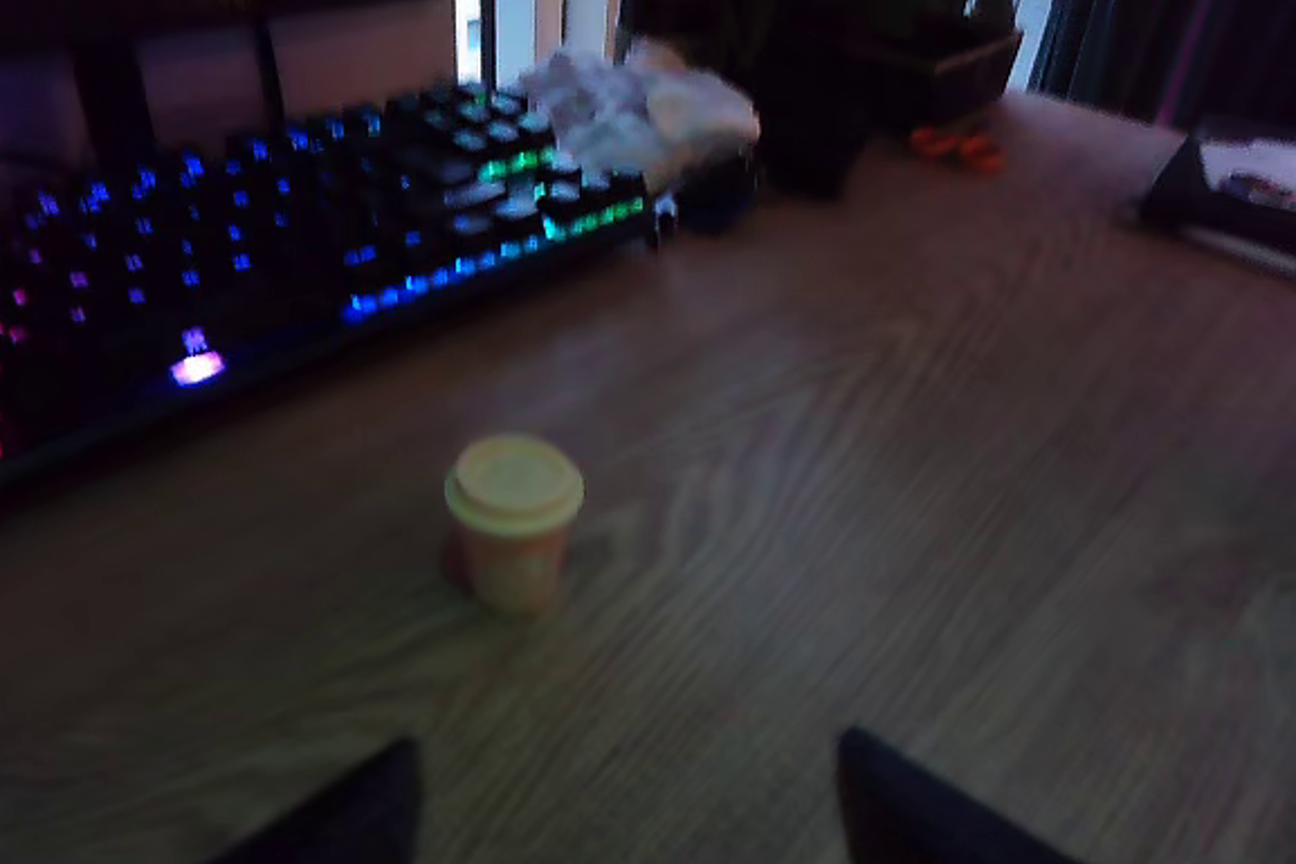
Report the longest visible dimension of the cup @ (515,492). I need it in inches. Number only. 1.9
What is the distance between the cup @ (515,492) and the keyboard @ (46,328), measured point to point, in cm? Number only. 16.4
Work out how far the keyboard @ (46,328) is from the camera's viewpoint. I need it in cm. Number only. 31.1
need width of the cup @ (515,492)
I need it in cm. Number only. 3.2
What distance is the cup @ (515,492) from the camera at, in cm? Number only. 25.9
